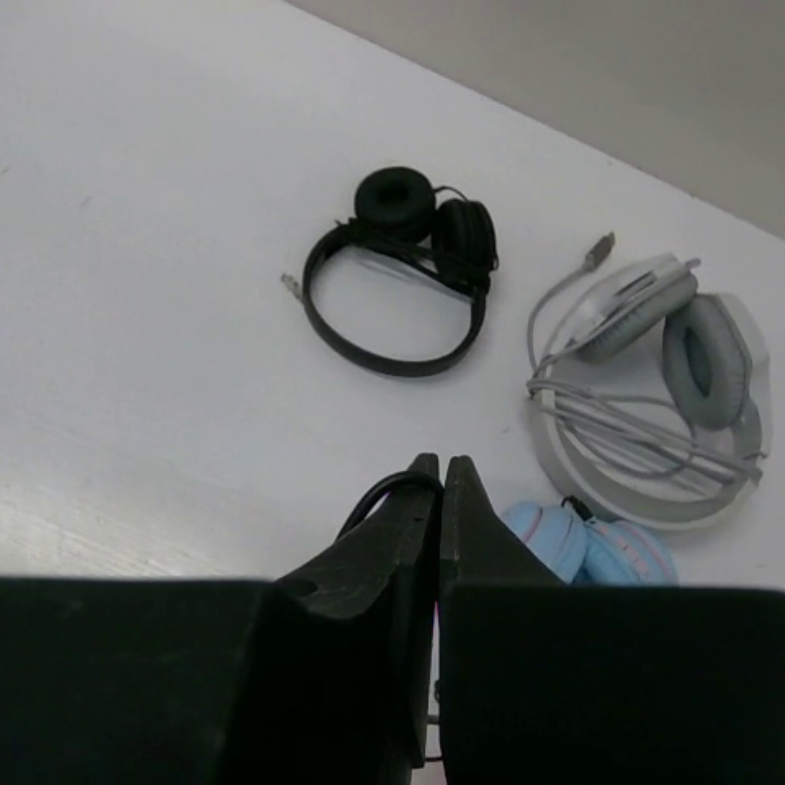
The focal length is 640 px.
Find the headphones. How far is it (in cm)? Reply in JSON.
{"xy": [401, 216], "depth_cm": 51.4}
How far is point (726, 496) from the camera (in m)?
0.49
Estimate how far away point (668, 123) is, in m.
0.62
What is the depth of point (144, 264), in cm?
49.1
